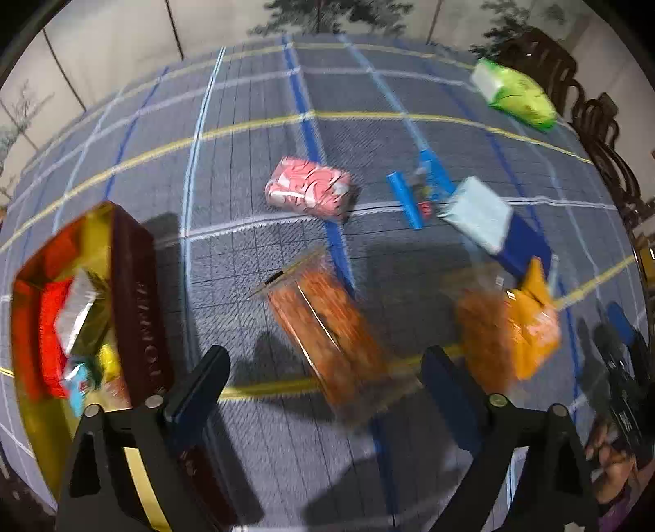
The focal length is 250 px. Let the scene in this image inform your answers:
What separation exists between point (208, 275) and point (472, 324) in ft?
0.56

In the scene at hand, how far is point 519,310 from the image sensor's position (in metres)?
0.13

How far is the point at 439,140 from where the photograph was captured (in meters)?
0.20

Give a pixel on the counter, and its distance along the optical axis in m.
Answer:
[246,163], 0.180 m

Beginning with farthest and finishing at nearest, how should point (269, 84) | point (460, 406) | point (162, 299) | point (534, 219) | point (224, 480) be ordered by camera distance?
point (269, 84) > point (534, 219) > point (162, 299) > point (224, 480) > point (460, 406)

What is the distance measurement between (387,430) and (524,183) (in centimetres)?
27.2

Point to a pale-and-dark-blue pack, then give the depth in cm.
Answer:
[491,221], 15.8 cm

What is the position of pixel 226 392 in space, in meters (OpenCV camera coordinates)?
(-0.059, 0.068, 0.131)

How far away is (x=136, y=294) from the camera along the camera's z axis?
12.0cm

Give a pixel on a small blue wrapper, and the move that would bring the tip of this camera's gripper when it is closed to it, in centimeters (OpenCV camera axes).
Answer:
[405,196], offset (5.4, -9.0, 2.9)

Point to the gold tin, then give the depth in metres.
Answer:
[135, 287], 0.121 metres

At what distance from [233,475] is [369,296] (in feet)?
0.48

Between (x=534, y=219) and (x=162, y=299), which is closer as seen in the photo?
(x=162, y=299)

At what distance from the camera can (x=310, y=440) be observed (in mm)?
125

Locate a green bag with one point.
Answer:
(515, 95)

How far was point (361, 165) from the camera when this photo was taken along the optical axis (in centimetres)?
18.4

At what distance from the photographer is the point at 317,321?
0.430ft

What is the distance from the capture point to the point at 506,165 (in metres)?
0.20

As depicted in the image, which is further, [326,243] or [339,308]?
[326,243]

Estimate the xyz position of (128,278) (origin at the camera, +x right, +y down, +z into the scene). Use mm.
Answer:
(-117, 0, 115)

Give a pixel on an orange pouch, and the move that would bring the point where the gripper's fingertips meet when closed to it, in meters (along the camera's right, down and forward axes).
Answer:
(527, 323), offset (0.132, -0.005, -0.007)

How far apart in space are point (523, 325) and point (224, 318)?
0.638 feet

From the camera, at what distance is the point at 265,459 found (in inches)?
4.72
